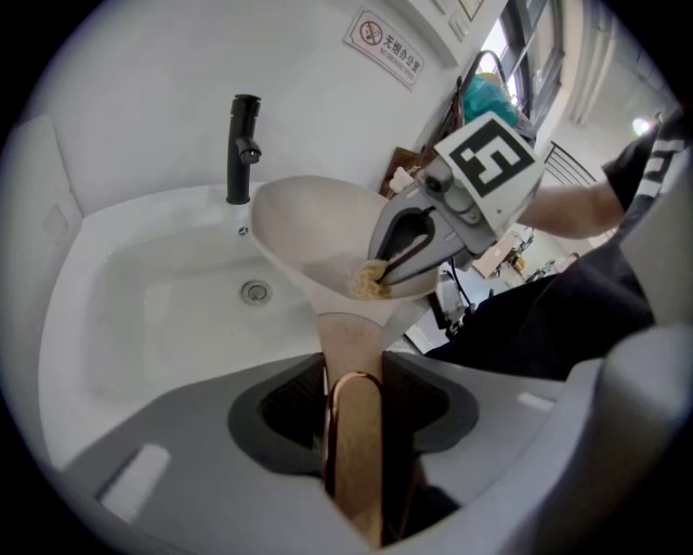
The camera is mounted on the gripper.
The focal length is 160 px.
Can you tell if point (240, 282) is more than 60 centimeters away from the camera? (yes/no) no
Can you tell if point (440, 205) is more than 20 centimeters away from the camera? (yes/no) no
Can you tell if point (427, 143) is more than 23 centimeters away from the camera? (yes/no) yes
Can you tell if point (276, 183) is more than 16 centimeters away from the camera? (yes/no) yes
